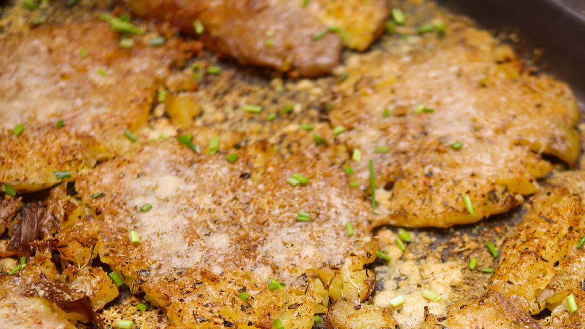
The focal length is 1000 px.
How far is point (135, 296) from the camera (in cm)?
26.0
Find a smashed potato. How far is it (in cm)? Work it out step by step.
Position in the image: (228, 245)
Edges: (69, 216), (369, 277)
Span in the image = sqrt((369 - 69)^2 + (277 - 216)^2) = 306 px
Physical span ≈ 8.0 cm
Depth = focal length * physical span / span in the image = 1000 * 8.0 / 306 = 26.1 cm
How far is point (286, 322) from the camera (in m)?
0.248
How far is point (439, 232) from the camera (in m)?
0.270
